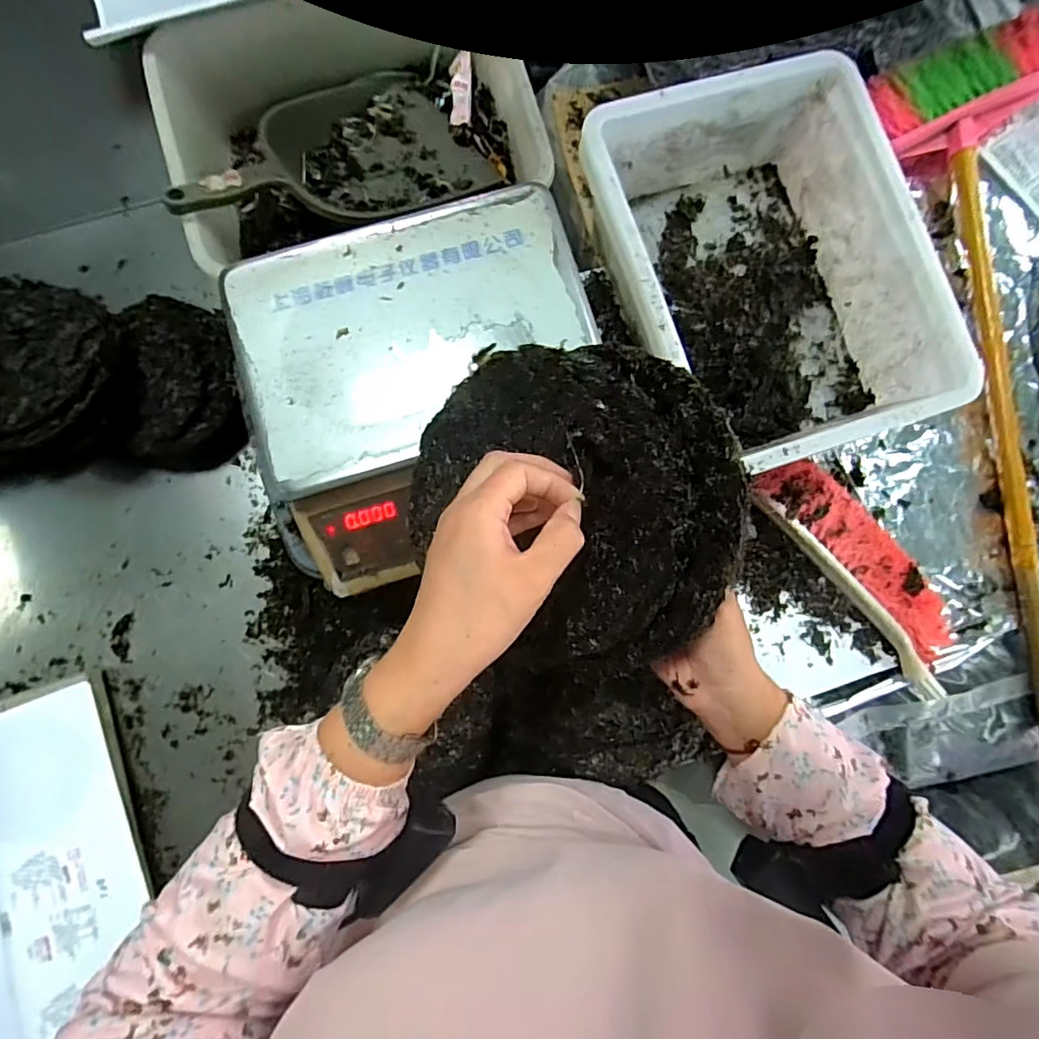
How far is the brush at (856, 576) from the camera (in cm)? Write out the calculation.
Opposite edges: (757, 475), (945, 695)
Real size across the view ≈ 30.5 cm
Size in pixels = √((945 - 757)² + (695 - 475)²) = 289 px
Focal length ≈ 550 px
Distance = focal length · real size / size in pixels = 550 · 30.5 / 289 = 58.0 cm
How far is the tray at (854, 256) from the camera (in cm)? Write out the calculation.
Opposite edges: (697, 79), (844, 446)
Real size across the view ≈ 40.5 cm
Size in pixels = √((844 - 697)² + (446 - 79)²) = 395 px
Distance = focal length · real size / size in pixels = 550 · 40.5 / 395 = 56.4 cm
